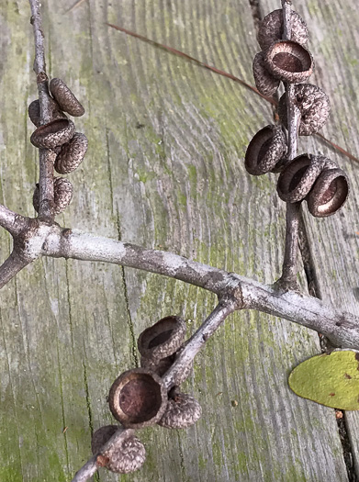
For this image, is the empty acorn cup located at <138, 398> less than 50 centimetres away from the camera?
Yes.

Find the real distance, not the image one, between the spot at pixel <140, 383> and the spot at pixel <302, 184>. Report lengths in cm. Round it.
Approximately 7 centimetres.

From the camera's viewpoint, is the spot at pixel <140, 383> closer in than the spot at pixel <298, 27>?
Yes.

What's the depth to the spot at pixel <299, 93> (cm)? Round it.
Approximately 27 centimetres.

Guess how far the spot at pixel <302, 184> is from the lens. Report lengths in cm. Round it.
Approximately 25 centimetres.

